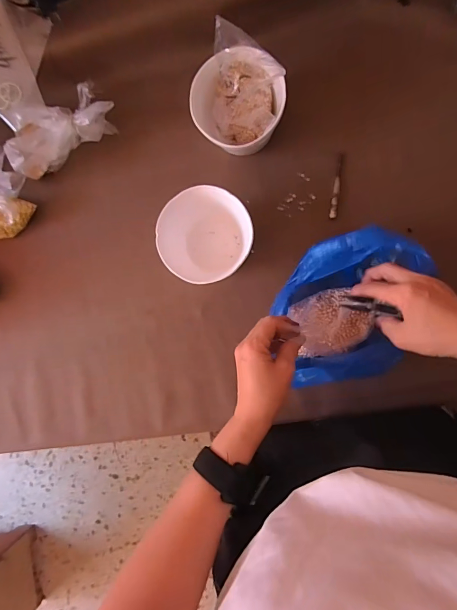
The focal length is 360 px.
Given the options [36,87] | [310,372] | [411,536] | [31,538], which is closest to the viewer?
[411,536]

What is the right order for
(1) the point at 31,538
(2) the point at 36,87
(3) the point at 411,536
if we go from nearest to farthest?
(3) the point at 411,536 → (2) the point at 36,87 → (1) the point at 31,538

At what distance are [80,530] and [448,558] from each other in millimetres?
1426

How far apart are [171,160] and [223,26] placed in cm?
18.4

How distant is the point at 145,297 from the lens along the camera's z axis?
1.831 ft

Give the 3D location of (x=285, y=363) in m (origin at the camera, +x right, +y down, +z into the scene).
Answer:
(0.058, 0.059, 0.365)

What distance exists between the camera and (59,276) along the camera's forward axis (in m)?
0.582

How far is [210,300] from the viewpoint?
546mm

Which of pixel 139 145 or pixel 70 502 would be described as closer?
pixel 139 145

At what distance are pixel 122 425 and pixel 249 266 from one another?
31.3 cm

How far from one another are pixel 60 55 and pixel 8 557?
1427 millimetres

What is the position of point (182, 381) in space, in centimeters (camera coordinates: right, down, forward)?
(-7.1, 11.7, 55.3)

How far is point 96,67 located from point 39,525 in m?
1.478

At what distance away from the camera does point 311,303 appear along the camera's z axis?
479 mm

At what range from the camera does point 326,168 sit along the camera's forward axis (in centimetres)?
53.2

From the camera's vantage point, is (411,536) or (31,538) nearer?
(411,536)

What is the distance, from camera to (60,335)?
57.6 cm

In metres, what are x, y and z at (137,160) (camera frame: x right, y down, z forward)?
(-0.142, -0.227, 0.568)

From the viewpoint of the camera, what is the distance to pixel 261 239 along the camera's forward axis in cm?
54.3

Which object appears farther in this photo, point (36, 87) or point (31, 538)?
point (31, 538)

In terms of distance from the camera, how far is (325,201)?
53.1cm

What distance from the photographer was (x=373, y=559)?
19.7cm

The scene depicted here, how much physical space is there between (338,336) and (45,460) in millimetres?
1314
